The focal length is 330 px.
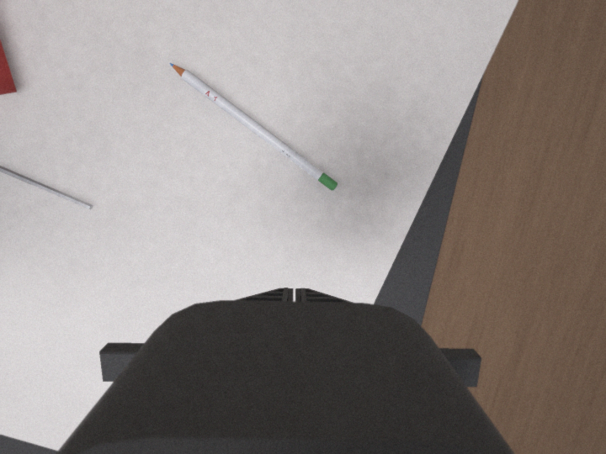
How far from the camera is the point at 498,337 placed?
1.01 metres

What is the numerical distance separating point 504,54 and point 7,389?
1.12 metres

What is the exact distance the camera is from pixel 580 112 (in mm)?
891

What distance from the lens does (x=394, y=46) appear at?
0.769ft

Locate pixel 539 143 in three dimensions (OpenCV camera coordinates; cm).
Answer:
(64.2, -22.8, 90.3)

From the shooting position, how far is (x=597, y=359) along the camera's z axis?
41.13 inches

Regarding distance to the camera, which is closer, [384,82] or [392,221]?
[384,82]

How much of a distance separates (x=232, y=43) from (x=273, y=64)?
0.03 metres

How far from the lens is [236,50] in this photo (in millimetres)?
231

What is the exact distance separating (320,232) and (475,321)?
3.093 ft

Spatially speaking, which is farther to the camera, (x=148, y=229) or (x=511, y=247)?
(x=511, y=247)

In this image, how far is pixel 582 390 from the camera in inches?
41.94

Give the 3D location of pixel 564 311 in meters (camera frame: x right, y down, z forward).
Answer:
(0.792, 0.256, 1.007)

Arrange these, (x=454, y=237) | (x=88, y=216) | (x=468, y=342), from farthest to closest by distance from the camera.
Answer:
(x=468, y=342)
(x=454, y=237)
(x=88, y=216)

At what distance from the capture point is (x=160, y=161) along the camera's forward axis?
24.3 centimetres

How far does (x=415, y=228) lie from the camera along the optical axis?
10.30 inches

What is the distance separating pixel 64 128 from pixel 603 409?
157.5cm
